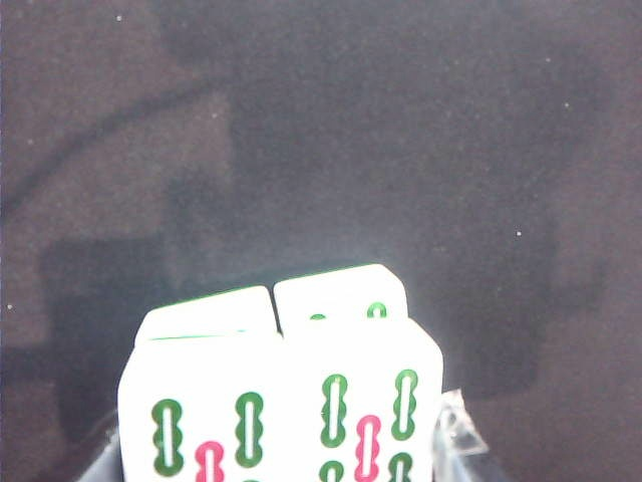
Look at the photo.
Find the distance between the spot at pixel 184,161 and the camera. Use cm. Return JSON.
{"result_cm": 12.0}
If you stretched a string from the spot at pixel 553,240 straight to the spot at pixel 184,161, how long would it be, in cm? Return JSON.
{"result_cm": 11.6}
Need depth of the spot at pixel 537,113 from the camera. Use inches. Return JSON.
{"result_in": 5.4}
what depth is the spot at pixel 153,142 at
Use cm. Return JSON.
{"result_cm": 11.8}
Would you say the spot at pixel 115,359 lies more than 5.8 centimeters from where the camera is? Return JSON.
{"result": true}
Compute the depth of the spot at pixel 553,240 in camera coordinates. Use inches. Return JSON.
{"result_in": 5.8}
